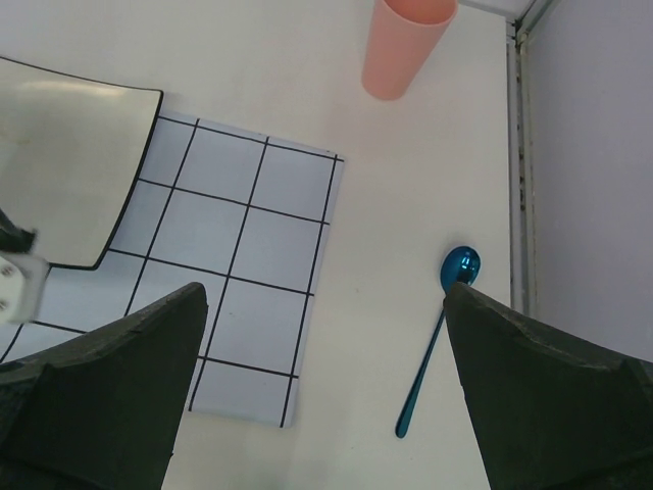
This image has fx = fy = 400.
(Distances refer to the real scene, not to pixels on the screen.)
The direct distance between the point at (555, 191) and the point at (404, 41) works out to 0.270 m.
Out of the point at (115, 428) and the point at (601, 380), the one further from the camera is the point at (115, 428).
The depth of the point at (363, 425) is 0.376 m.
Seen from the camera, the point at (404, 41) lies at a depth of 0.423 m.
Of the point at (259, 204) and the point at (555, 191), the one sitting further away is the point at (555, 191).
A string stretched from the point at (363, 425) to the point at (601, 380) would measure 0.345 m.
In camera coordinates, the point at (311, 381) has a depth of 0.382 m.
